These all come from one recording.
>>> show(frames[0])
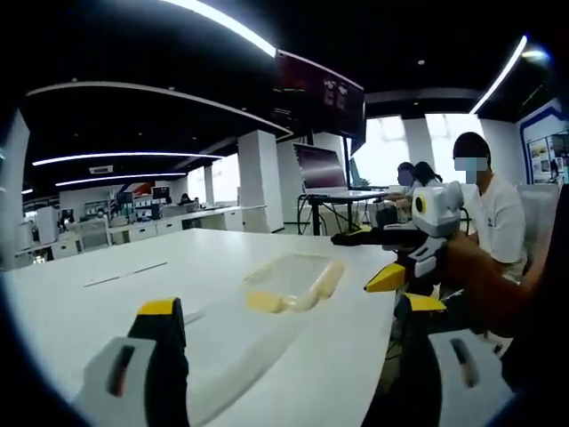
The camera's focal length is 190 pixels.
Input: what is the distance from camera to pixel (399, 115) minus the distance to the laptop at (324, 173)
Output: About 2.728 metres
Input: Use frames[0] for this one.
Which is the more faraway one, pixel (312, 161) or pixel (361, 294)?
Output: Pixel (312, 161)
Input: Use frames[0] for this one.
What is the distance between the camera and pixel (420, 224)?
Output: About 0.233 metres
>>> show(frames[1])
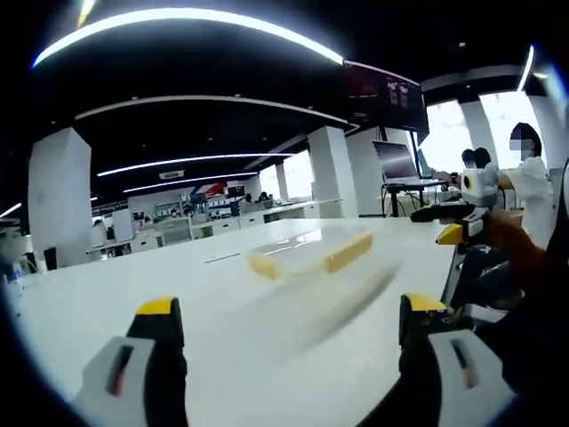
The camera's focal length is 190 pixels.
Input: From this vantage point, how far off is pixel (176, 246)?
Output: About 0.904 metres
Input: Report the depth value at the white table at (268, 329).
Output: About 0.203 metres
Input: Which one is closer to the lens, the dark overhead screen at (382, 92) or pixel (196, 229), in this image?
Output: The dark overhead screen at (382, 92)
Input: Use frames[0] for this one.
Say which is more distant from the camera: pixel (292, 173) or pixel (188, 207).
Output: Pixel (292, 173)
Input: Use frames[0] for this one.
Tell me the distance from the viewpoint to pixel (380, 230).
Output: About 0.297 metres
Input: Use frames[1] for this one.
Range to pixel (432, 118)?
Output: About 3.123 metres
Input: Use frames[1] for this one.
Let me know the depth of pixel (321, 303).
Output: About 0.247 metres
